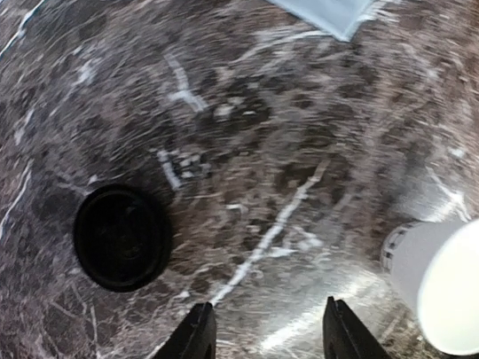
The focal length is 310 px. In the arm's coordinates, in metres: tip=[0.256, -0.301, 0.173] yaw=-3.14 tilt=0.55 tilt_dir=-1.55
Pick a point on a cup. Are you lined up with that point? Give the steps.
Cup: at (464, 277)
Spot straight below the gripper: (271, 243)
Offset right in the image ~ 0.109 m
Offset up in the image ~ -0.010 m
Image right, in the arm's axes = (cos(yaw), sin(yaw)) = (cos(-3.14), sin(-3.14)) = (-1.000, -0.002)
Image up, in the arm's axes = (-sin(yaw), cos(yaw)) = (0.002, -1.000)
Move = offset right * image right + offset up * image up = 0.109 * (-1.000, -0.002) + (-0.010) * (0.002, -1.000) = (-0.109, 0.010) m
Target = tip + move = (0.256, -0.301) + (-0.109, 0.010) = (0.147, -0.291) m
Distance to move = sqrt((-0.109)**2 + 0.010**2) = 0.109 m
Lined up (within 0.02 m)? 0.109 >= 0.02, so no
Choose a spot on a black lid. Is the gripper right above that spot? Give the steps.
Black lid: at (121, 228)
Spot straight below the gripper: (271, 243)
Offset right in the image ~ -0.132 m
Offset up in the image ~ 0.010 m
Image right, in the arm's axes = (cos(yaw), sin(yaw)) = (cos(-3.14), sin(-3.14)) = (-1.000, -0.002)
Image up, in the arm's axes = (-sin(yaw), cos(yaw)) = (0.002, -1.000)
Move = offset right * image right + offset up * image up = -0.132 * (-1.000, -0.002) + 0.010 * (0.002, -1.000) = (0.132, -0.010) m
Target = tip + move = (0.256, -0.301) + (0.132, -0.010) = (0.388, -0.311) m
Distance to move = sqrt(0.132**2 + (-0.010)**2) = 0.132 m
Lined up (within 0.02 m)? 0.132 >= 0.02, so no
